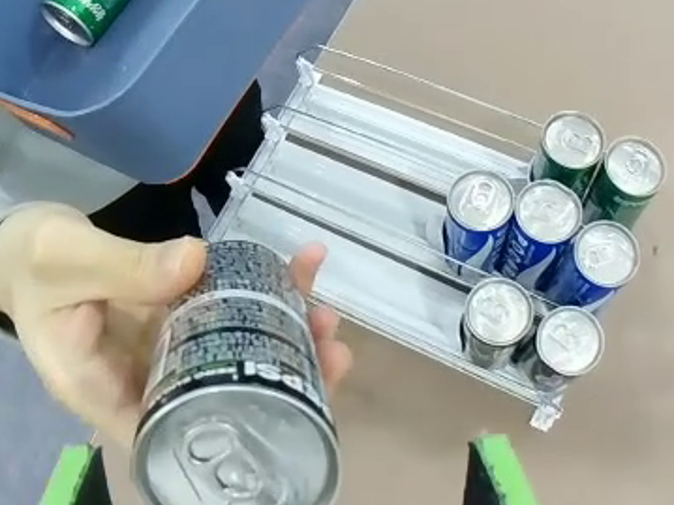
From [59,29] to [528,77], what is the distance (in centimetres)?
47.5

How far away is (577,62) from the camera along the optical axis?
69.1 cm

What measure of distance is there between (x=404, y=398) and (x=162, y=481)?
1.440 ft

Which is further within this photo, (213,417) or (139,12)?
(139,12)

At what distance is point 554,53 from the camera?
2.293ft

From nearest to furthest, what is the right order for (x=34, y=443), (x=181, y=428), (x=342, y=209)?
(x=181, y=428) < (x=342, y=209) < (x=34, y=443)

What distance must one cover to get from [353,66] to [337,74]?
0.81 inches

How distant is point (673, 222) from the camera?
2.044ft

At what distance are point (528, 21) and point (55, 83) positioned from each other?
513mm

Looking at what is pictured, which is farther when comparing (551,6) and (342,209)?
(551,6)

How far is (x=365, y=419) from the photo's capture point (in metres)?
0.602

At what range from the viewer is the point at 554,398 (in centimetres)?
56.7

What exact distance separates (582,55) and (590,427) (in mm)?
395

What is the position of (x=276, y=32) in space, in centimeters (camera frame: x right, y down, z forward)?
(-4.0, -15.2, 45.0)

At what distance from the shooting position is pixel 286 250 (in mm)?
657

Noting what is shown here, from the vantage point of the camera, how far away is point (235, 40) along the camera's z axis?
41.2 centimetres

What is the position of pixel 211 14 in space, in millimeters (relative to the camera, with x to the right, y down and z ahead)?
(-74, -142, 380)

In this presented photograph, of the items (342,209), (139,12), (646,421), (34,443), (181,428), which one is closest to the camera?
(181,428)

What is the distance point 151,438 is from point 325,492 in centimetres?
5.5

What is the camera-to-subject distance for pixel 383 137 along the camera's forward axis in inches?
27.03

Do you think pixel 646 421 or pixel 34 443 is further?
pixel 34 443

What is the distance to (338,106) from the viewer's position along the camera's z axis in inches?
27.72

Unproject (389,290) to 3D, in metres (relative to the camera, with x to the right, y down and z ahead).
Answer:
(0.050, 0.035, 0.632)
